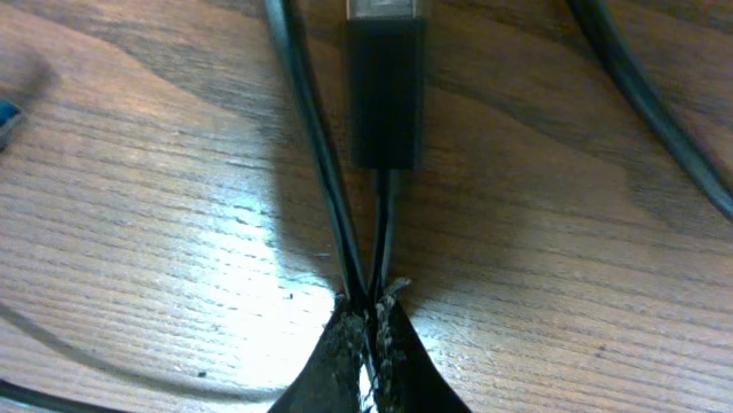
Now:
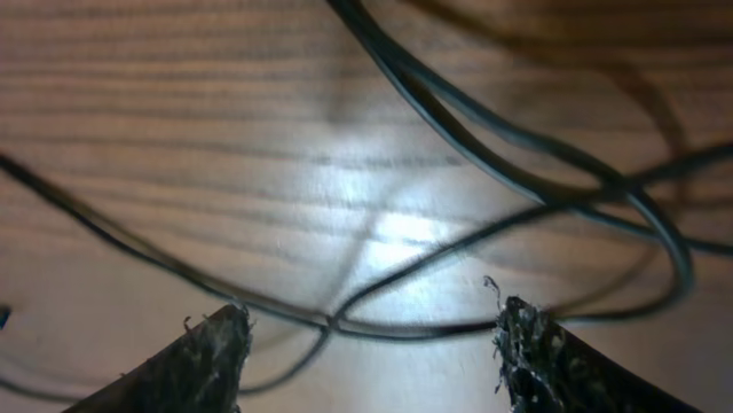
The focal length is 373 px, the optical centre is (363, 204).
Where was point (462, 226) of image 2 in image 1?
out of view
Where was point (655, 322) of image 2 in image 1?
out of view
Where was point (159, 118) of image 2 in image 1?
out of view
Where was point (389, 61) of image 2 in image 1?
out of view
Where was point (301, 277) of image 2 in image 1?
out of view
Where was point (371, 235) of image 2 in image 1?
out of view
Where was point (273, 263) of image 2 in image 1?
out of view
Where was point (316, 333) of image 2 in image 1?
out of view
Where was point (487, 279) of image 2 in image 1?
out of view
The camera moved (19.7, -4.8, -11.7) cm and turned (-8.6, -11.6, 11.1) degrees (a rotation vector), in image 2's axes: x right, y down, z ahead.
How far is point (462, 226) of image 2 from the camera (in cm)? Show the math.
Same point in image 1: out of view, so can't triangulate
Estimated depth ~ 14.4 cm
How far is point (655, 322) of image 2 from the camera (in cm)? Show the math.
Same point in image 1: out of view, so can't triangulate
Estimated depth ~ 15.5 cm
